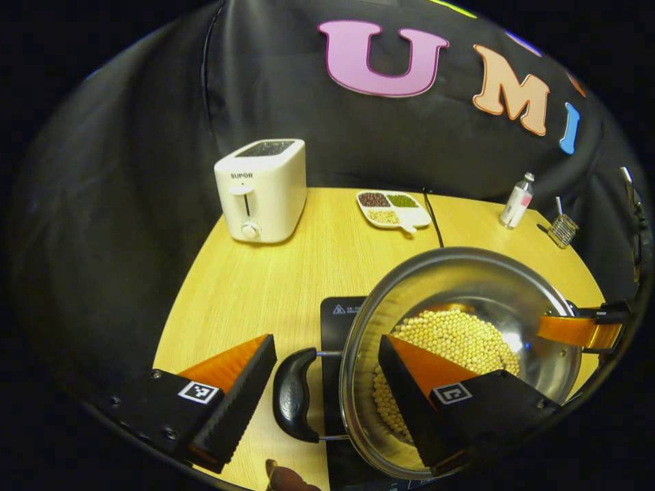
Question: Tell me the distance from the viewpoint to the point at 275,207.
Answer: Roughly 353 mm from the viewpoint.

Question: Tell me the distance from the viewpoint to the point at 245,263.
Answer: Roughly 363 mm from the viewpoint.

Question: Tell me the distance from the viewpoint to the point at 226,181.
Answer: Roughly 317 mm from the viewpoint.

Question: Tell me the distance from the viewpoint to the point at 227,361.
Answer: Roughly 101 mm from the viewpoint.

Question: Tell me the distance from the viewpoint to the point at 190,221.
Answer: Roughly 491 mm from the viewpoint.

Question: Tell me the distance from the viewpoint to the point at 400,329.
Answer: Roughly 200 mm from the viewpoint.

